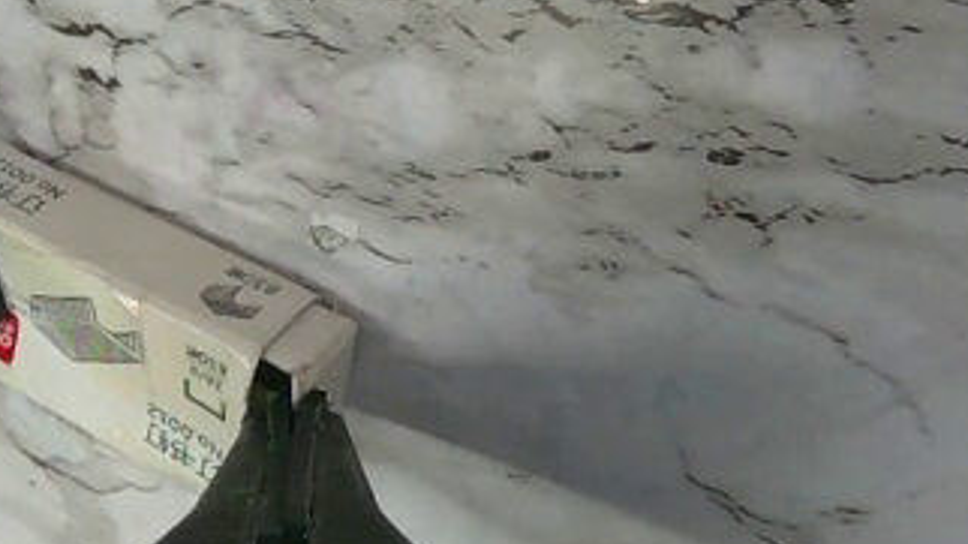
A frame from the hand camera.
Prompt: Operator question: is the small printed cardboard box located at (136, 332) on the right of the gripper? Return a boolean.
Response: false

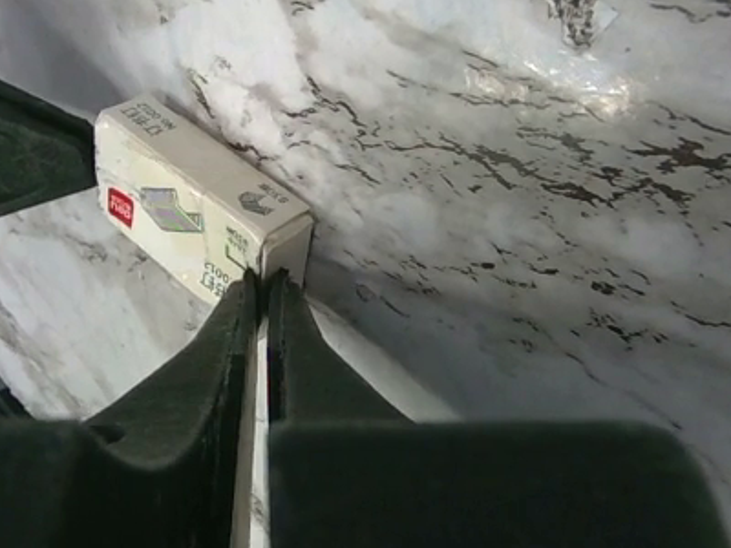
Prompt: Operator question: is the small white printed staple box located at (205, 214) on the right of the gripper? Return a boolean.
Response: false

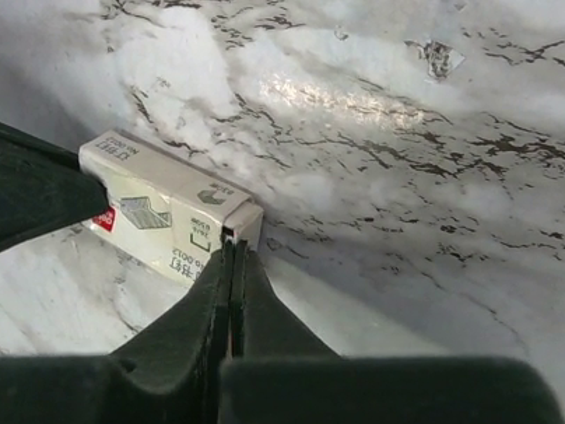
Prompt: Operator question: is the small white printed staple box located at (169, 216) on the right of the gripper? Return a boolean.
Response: false

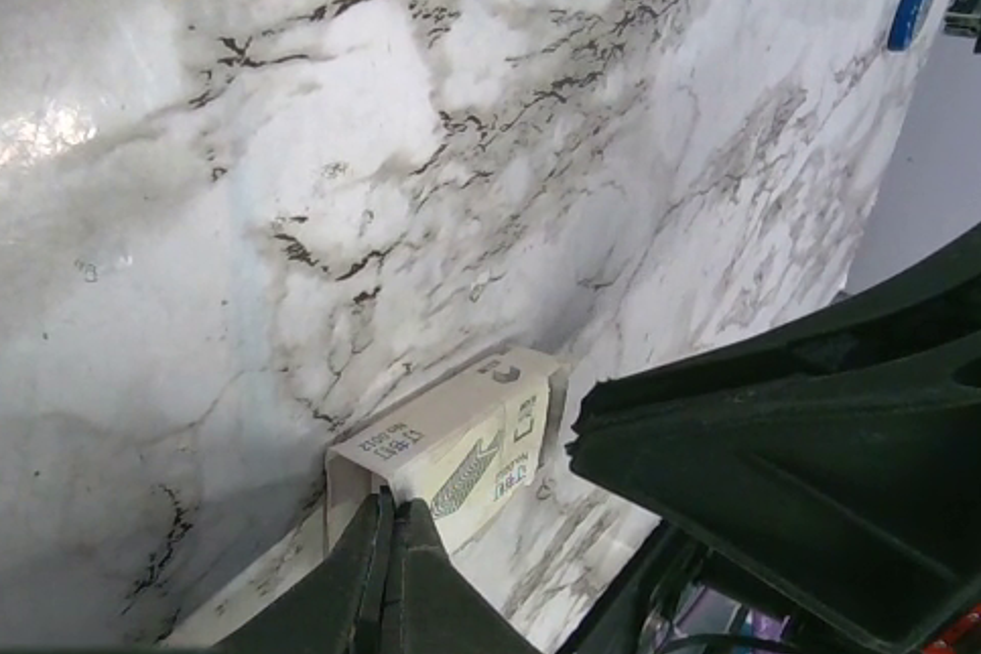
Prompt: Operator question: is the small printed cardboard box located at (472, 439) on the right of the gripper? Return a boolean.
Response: true

